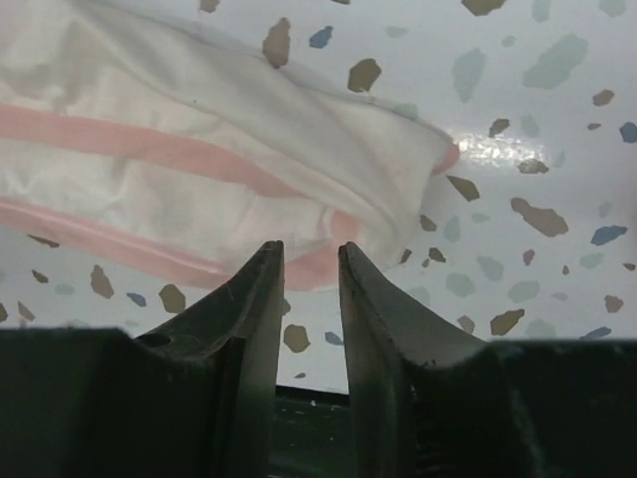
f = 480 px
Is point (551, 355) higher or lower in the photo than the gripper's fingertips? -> Lower.
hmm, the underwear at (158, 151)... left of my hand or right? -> Left.
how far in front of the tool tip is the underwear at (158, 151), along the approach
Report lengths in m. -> About 0.070 metres.
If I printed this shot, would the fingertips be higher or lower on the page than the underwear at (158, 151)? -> Lower.
